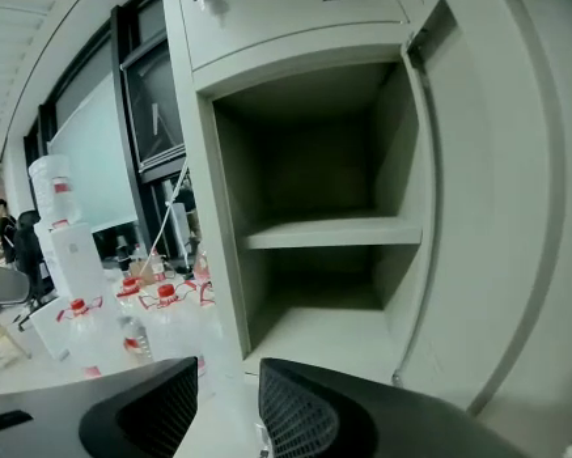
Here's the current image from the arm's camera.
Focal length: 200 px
- I want to know how far the surface at (392, 254) is from the surface at (354, 165). Measure in cm. Round it.
- About 32 cm
- in the picture how much farther away the surface at (367, 244) is than the surface at (172, 436)
Measure in cm. Round it.
- About 22 cm
- Depth difference? the surface at (142, 309) vs. the surface at (351, 323). Measure in cm. Round it.
- About 18 cm
- How far away does the surface at (354, 165) sit from the point where this was shot in cm? Round it.
- About 59 cm
- Say how far the surface at (367, 244) is from the surface at (142, 309). Measure in cm. Round it.
- About 76 cm
- What's nearer the camera in this picture, the surface at (327, 302) or the surface at (392, 254)?
- The surface at (392, 254)
